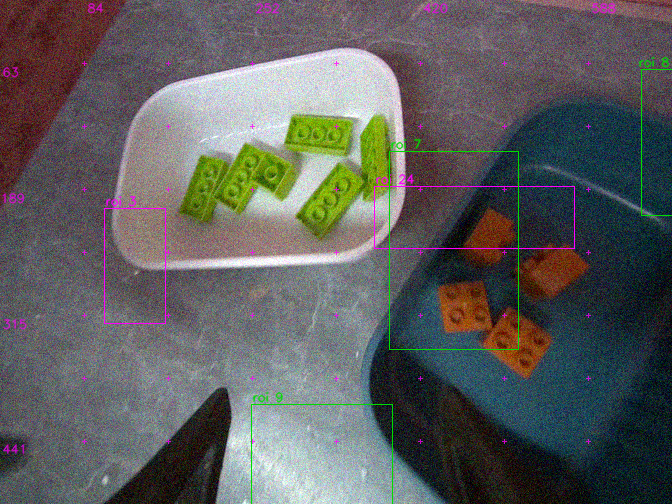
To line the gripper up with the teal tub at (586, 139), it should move 18.0 cm right and 6.1 cm up.
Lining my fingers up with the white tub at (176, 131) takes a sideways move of 15.4 cm left.
